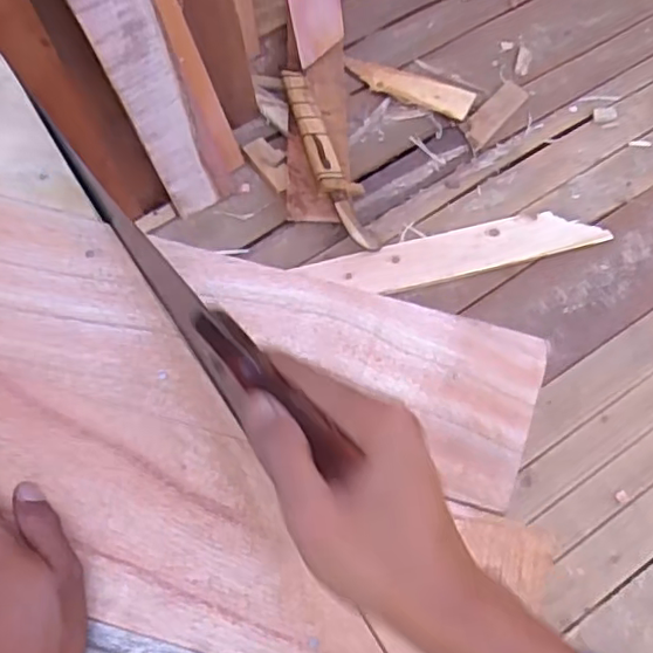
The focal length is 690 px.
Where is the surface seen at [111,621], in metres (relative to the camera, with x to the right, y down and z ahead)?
(-0.118, 0.163, 0.382)

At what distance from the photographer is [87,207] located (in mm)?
490

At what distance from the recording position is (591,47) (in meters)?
1.60

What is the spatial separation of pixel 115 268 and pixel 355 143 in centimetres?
107.7

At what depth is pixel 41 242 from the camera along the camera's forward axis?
476 millimetres

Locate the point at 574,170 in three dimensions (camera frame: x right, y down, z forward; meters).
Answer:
(0.522, -0.330, 1.464)

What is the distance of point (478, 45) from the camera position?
1605 mm

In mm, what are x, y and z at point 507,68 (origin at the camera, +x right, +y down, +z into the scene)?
(409, -584, 1568)

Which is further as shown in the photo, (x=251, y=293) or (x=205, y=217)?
(x=205, y=217)

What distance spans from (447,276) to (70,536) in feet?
3.35

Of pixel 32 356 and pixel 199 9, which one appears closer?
pixel 32 356

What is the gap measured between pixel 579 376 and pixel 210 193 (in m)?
0.78

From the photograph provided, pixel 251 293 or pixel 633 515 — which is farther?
pixel 633 515

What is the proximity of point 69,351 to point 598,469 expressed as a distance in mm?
1010

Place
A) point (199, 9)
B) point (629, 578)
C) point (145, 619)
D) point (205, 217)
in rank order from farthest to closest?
point (205, 217), point (199, 9), point (629, 578), point (145, 619)

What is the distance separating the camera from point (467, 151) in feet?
4.84

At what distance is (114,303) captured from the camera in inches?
18.25

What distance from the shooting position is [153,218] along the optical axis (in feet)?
4.51

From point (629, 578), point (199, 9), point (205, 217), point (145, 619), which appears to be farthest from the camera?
point (205, 217)

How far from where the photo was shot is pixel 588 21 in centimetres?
165.0

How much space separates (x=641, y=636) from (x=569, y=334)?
1.669 feet

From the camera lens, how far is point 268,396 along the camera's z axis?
30.4 cm
